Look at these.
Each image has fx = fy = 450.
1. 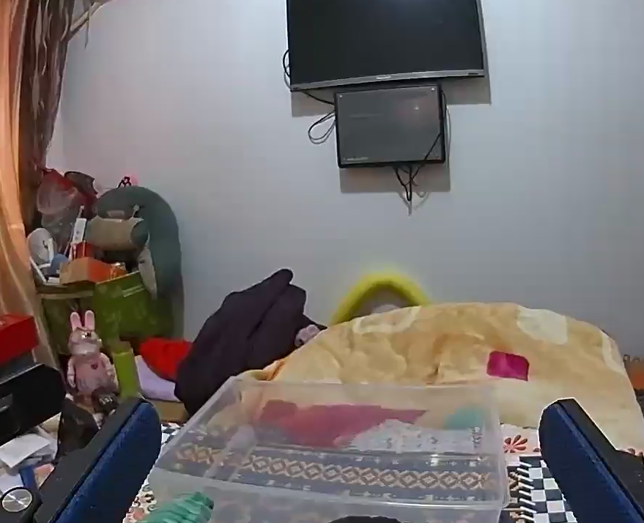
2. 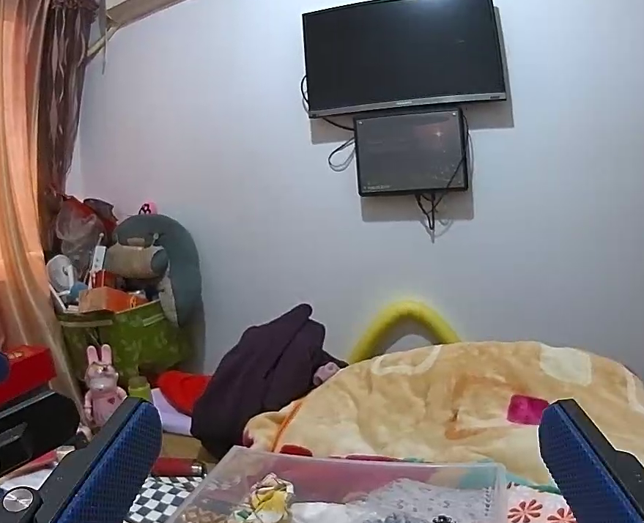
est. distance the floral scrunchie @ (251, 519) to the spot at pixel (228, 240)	66 inches.
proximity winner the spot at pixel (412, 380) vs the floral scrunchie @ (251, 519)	The floral scrunchie @ (251, 519).
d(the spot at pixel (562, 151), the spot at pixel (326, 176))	35 inches.
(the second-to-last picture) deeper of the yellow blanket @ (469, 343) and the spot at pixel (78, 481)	The yellow blanket @ (469, 343).
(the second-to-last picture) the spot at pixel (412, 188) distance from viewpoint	65 inches.
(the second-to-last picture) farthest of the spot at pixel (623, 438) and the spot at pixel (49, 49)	The spot at pixel (49, 49).
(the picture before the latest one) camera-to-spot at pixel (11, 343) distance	41 inches.
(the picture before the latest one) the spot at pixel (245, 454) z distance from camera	17 inches.
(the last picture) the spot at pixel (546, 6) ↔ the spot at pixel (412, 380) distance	56 inches.
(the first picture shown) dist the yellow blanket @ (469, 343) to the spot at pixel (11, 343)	46 inches.
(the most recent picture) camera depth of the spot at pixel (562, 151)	55 inches.
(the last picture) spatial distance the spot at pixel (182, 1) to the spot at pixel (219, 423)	74 inches.
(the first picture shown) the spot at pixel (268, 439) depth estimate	17 inches.
